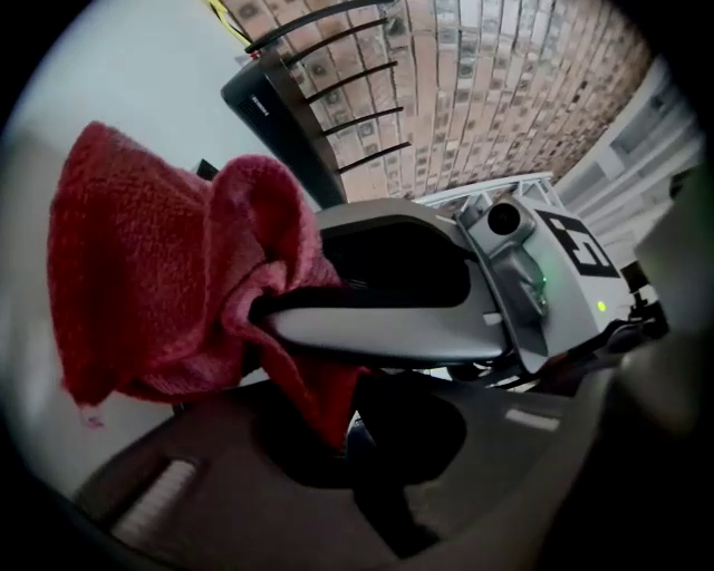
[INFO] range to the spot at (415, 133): 42.5 cm.
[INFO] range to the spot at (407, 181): 65.8 cm.
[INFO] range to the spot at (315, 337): 5.6 cm.
